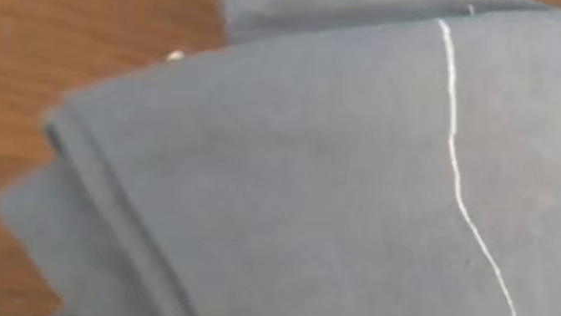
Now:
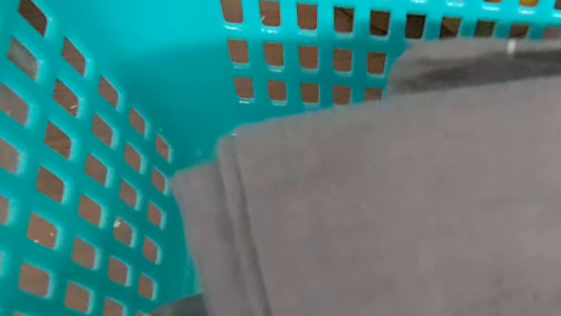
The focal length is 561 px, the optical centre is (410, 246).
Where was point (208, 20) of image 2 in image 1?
out of view
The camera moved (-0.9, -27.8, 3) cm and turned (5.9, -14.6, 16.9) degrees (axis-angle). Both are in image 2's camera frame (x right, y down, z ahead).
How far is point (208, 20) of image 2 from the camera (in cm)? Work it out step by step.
In image 1: out of view, so can't triangulate
Depth ~ 16.0 cm
